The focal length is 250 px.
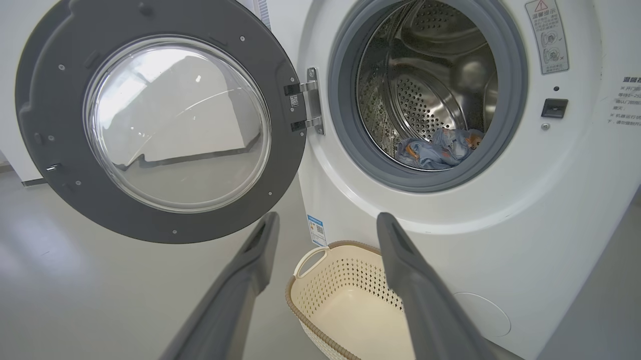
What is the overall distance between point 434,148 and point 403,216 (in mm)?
154

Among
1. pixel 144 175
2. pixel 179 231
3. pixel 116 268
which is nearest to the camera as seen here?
pixel 144 175

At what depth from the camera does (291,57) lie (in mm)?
492

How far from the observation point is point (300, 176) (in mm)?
652

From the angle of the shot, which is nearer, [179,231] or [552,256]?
[552,256]

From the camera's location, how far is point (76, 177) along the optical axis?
1.191 ft

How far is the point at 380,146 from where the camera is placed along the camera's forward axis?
56.5cm

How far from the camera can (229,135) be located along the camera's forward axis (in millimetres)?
445

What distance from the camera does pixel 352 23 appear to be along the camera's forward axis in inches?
15.14

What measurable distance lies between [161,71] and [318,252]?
45.4cm

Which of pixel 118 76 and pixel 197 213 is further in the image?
pixel 197 213

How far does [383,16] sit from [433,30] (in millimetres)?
286

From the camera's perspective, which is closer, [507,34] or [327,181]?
[507,34]

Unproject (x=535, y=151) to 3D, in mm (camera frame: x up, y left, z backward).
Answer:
(34, -267, -295)

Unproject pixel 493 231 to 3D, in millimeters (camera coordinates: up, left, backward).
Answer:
(-77, -255, -354)

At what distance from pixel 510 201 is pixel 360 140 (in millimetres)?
287

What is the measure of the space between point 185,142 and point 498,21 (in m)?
0.47

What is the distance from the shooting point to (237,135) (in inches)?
17.81

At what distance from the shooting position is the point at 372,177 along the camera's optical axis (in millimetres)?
503

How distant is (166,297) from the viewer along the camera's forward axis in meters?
0.66

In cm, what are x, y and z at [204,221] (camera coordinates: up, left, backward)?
(-8.4, 22.8, -48.2)

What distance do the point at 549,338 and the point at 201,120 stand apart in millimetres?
656

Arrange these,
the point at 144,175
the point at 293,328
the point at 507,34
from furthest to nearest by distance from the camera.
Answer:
the point at 293,328 → the point at 144,175 → the point at 507,34
